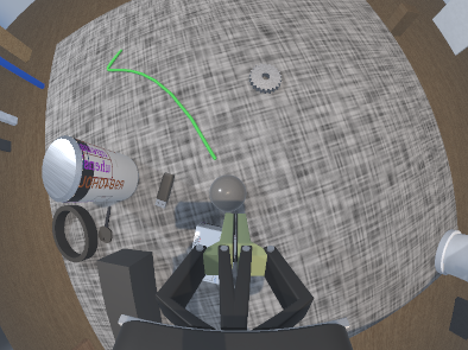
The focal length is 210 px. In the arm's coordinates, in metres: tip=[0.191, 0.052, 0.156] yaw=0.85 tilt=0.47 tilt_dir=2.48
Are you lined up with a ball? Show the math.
Ball: at (227, 192)
Going straight down, the gripper lands at: (237, 211)
Error right in the picture ~ -0.010 m
Error up in the picture ~ 0.025 m
Picture right, in the arm's axes = (cos(yaw), sin(yaw)) = (cos(0.85), sin(0.85)) = (0.660, 0.751)
Picture up, in the arm's axes = (-sin(yaw), cos(yaw)) = (-0.751, 0.660)
Move = error right * picture right + error up * picture up = -0.010 * (0.660, 0.751) + 0.025 * (-0.751, 0.660) = (-0.025, 0.009) m
Goal = tip + move = (0.191, 0.052) + (-0.025, 0.009) = (0.166, 0.061) m
Length of the move = sqrt((-0.025)**2 + 0.009**2) = 0.027 m
Lined up (within 0.02 m)? 0.027 >= 0.02, so no
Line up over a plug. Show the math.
Plug: at (164, 190)
Going straight down, the gripper lands at: (237, 211)
Error right in the picture ~ -0.094 m
Error up in the picture ~ 0.025 m
Picture right, in the arm's axes = (cos(yaw), sin(yaw)) = (cos(0.85), sin(0.85)) = (0.660, 0.751)
Picture up, in the arm's axes = (-sin(yaw), cos(yaw)) = (-0.751, 0.660)
Move = error right * picture right + error up * picture up = -0.094 * (0.660, 0.751) + 0.025 * (-0.751, 0.660) = (-0.081, -0.054) m
Goal = tip + move = (0.191, 0.052) + (-0.081, -0.054) = (0.110, -0.002) m
Length of the move = sqrt((-0.081)**2 + (-0.054)**2) = 0.097 m
Lined up before moving (within 0.02 m)? 0.097 >= 0.02, so no
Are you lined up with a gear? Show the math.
Gear: at (265, 72)
Going straight down, the gripper lands at: (237, 211)
Error right in the picture ~ 0.037 m
Error up in the picture ~ 0.188 m
Picture right, in the arm's axes = (cos(yaw), sin(yaw)) = (cos(0.85), sin(0.85)) = (0.660, 0.751)
Picture up, in the arm's axes = (-sin(yaw), cos(yaw)) = (-0.751, 0.660)
Move = error right * picture right + error up * picture up = 0.037 * (0.660, 0.751) + 0.188 * (-0.751, 0.660) = (-0.117, 0.152) m
Goal = tip + move = (0.191, 0.052) + (-0.117, 0.152) = (0.074, 0.204) m
Length of the move = sqrt((-0.117)**2 + 0.152**2) = 0.192 m
Lined up (within 0.02 m)? 0.192 >= 0.02, so no
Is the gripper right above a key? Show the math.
Key: at (105, 229)
Going straight down, the gripper lands at: (237, 211)
Error right in the picture ~ -0.195 m
Error up in the picture ~ -0.040 m
Picture right, in the arm's axes = (cos(yaw), sin(yaw)) = (cos(0.85), sin(0.85)) = (0.660, 0.751)
Picture up, in the arm's axes = (-sin(yaw), cos(yaw)) = (-0.751, 0.660)
Move = error right * picture right + error up * picture up = -0.195 * (0.660, 0.751) + (-0.040) * (-0.751, 0.660) = (-0.099, -0.173) m
Goal = tip + move = (0.191, 0.052) + (-0.099, -0.173) = (0.092, -0.121) m
Length of the move = sqrt((-0.099)**2 + (-0.173)**2) = 0.199 m
Lined up (within 0.02 m)? 0.199 >= 0.02, so no
